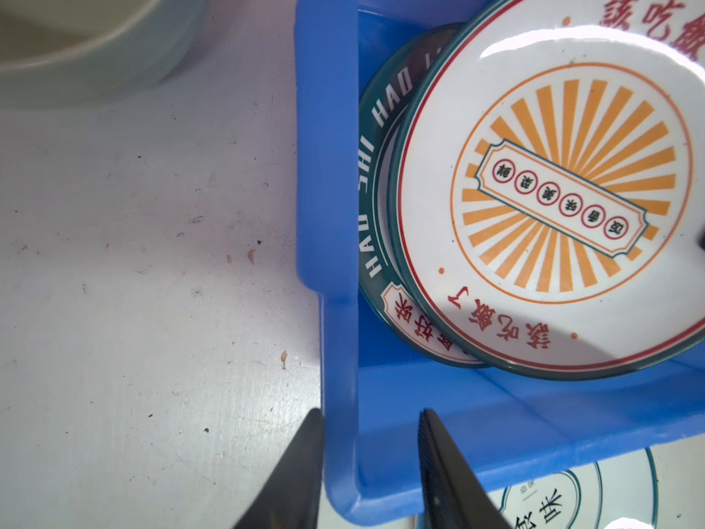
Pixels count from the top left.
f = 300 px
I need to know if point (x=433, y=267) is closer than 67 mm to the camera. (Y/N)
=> N.
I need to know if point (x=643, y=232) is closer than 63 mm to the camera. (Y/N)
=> N.
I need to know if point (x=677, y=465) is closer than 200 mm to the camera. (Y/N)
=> N.
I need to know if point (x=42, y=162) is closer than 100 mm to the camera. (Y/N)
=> N.
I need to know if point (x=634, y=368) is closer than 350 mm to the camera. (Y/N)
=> Y.
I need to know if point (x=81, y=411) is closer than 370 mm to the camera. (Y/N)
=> Y.
